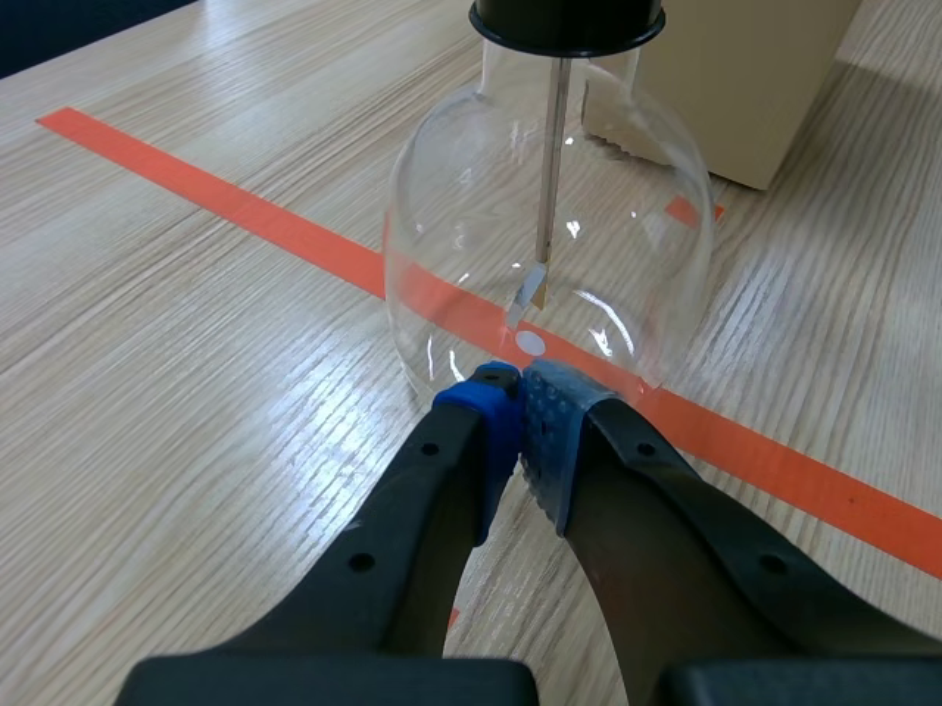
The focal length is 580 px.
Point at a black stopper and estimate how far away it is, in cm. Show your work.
Location: (551, 28)
Opposite edges: (476, 28), (661, 28)
Size in pixels = 661 - 476 = 185 px
Real size: about 3.7 cm
Depth = focal length * real size / size in pixels = 580 * 3.7 / 185 = 11.6 cm
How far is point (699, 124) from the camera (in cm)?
26.6
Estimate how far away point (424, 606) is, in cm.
8.3
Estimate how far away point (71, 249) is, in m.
0.25
